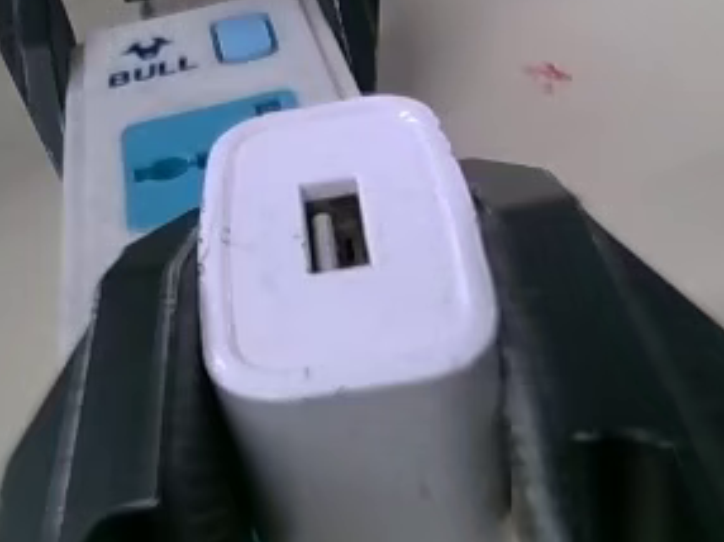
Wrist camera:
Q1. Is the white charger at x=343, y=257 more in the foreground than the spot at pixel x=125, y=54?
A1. Yes

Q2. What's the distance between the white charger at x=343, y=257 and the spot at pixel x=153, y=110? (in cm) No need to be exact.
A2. 11

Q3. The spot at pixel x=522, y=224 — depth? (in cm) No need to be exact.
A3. 8

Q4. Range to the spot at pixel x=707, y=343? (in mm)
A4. 69

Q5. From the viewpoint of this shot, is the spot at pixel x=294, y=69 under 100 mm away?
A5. No

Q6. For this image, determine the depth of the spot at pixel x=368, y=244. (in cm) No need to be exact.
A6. 8

